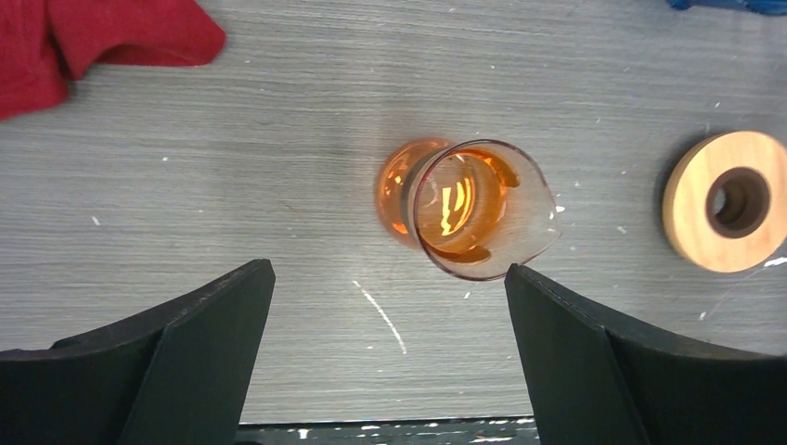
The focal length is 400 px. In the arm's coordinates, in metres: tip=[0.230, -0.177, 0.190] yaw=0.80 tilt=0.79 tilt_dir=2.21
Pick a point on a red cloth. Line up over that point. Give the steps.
Red cloth: at (162, 32)
Going straight down, the gripper lands at: (354, 227)
Error right in the picture ~ -0.121 m
Error up in the picture ~ 0.129 m
Picture right, in the arm's axes = (cos(yaw), sin(yaw)) = (cos(0.80), sin(0.80)) = (0.697, 0.717)
Picture up, in the arm's axes = (-sin(yaw), cos(yaw)) = (-0.717, 0.697)
Move = error right * picture right + error up * picture up = -0.121 * (0.697, 0.717) + 0.129 * (-0.717, 0.697) = (-0.177, 0.003) m
New position = tip + move = (0.230, -0.177) + (-0.177, 0.003) = (0.053, -0.174) m
Distance to move = sqrt((-0.177)**2 + 0.003**2) = 0.177 m
Lined up before the move (within 0.02 m)? 0.177 >= 0.02, so no
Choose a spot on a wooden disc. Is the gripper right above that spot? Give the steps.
Wooden disc: at (728, 236)
Going straight down, the gripper lands at: (354, 227)
Error right in the picture ~ 0.317 m
Error up in the picture ~ -0.010 m
Picture right, in the arm's axes = (cos(yaw), sin(yaw)) = (cos(0.80), sin(0.80)) = (0.697, 0.717)
Picture up, in the arm's axes = (-sin(yaw), cos(yaw)) = (-0.717, 0.697)
Move = error right * picture right + error up * picture up = 0.317 * (0.697, 0.717) + (-0.010) * (-0.717, 0.697) = (0.228, 0.220) m
New position = tip + move = (0.230, -0.177) + (0.228, 0.220) = (0.458, 0.043) m
Distance to move = sqrt(0.228**2 + 0.220**2) = 0.317 m
Lined up (within 0.02 m)? 0.317 >= 0.02, so no
